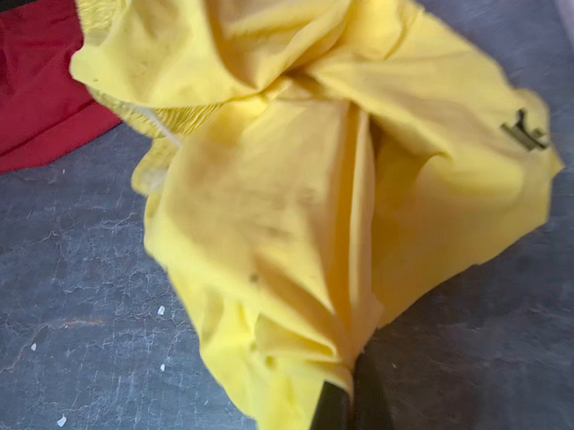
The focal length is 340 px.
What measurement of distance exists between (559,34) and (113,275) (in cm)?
45.6

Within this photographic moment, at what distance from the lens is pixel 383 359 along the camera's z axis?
0.775ft

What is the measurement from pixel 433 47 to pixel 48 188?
1.493 feet

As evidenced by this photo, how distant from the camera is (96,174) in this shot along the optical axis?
42.8 cm

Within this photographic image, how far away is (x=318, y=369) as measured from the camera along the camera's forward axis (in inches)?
3.65

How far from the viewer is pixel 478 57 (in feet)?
0.715

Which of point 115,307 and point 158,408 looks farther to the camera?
point 115,307

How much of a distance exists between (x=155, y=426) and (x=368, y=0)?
351mm

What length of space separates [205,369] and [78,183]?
0.270 meters

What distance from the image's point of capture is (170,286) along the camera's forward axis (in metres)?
0.334

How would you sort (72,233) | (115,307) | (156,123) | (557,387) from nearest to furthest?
(557,387) → (156,123) → (115,307) → (72,233)

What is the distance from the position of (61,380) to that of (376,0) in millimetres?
409

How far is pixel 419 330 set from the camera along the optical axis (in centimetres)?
23.0

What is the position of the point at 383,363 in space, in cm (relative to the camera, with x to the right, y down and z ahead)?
(6.9, 9.6, 23.6)

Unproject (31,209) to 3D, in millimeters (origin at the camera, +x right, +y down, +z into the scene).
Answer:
(-292, -10, 455)

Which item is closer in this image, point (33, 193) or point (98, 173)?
point (98, 173)

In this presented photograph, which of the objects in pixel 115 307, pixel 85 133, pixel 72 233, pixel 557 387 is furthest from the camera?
pixel 85 133

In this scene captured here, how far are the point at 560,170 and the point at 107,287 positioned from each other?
0.407 metres

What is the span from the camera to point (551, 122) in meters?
0.224

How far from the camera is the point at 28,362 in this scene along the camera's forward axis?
378mm

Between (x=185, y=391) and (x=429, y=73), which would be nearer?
(x=429, y=73)

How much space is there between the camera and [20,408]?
36.4 centimetres

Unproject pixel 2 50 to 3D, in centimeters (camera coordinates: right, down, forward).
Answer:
(-37.6, -21.1, 51.4)
